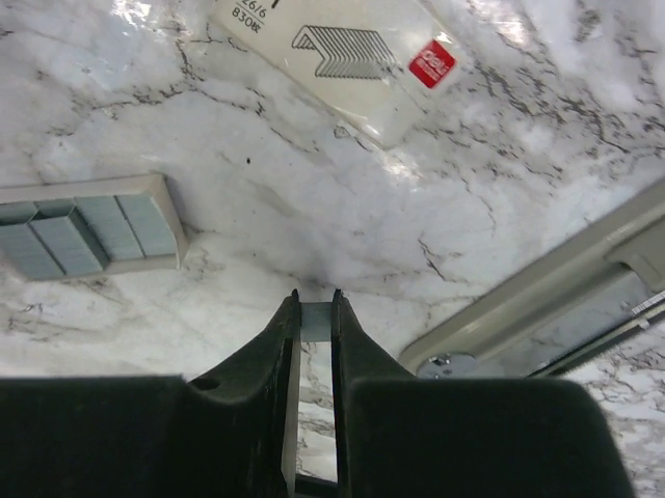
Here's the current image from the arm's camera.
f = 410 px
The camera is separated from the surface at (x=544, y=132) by 4.9 in.
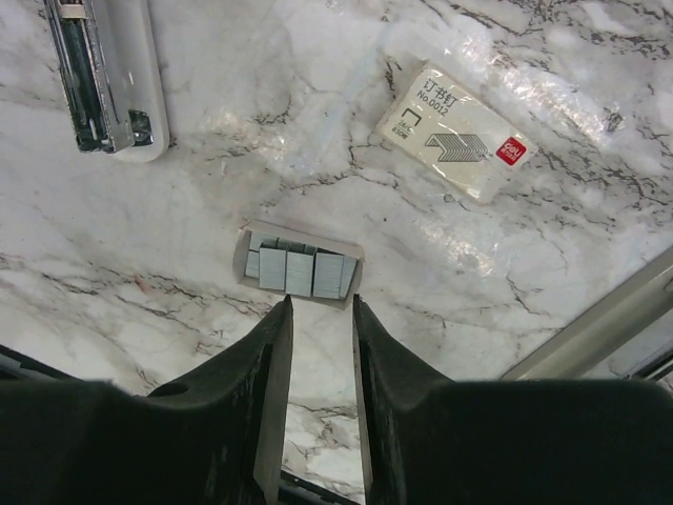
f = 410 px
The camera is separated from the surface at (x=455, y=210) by 7.3 in.
